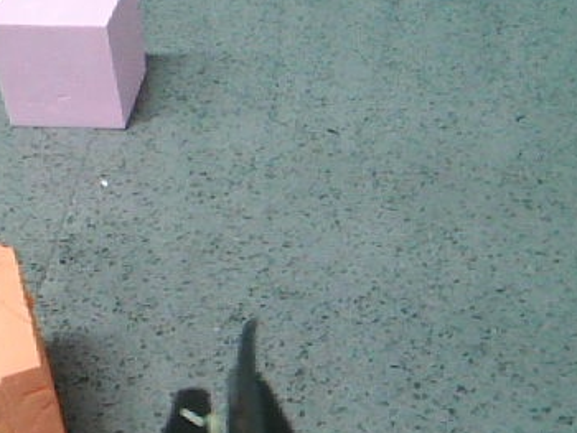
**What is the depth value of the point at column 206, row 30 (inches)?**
About 19.6 in.

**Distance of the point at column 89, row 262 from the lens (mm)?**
It's about 344 mm away.

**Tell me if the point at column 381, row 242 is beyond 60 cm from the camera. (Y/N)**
N

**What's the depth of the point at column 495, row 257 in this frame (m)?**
Somewhere near 0.349 m.

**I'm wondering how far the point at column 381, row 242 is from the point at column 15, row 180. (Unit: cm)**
About 17.8 cm apart.

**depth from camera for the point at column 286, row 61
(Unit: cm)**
Its depth is about 47.1 cm.

